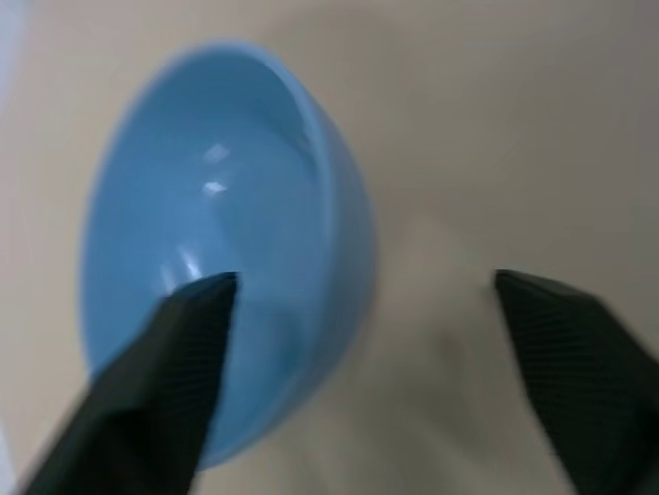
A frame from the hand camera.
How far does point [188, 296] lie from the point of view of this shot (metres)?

0.079 m.

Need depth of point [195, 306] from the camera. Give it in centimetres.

7.6 cm.

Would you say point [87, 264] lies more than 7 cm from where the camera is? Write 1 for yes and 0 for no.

1

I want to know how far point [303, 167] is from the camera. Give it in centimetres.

14.2 cm.

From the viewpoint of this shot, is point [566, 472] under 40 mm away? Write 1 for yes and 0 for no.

0

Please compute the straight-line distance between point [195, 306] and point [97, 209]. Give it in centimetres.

11.1 cm.

